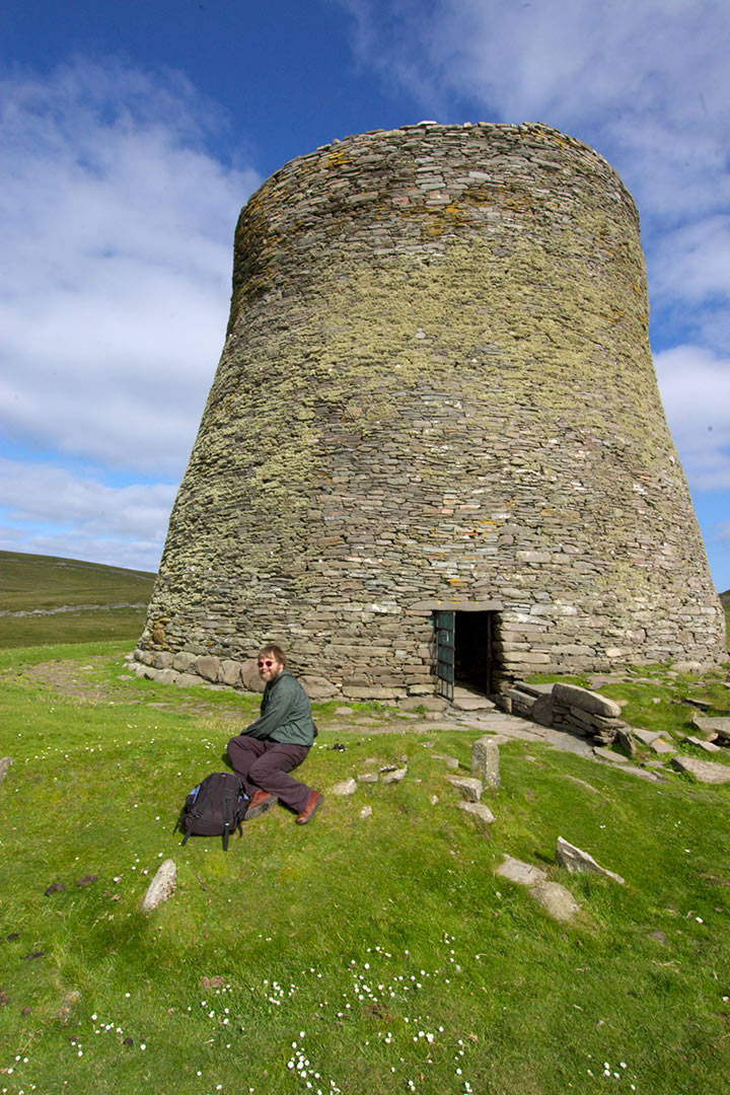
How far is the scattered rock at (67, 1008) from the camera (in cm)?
361.3
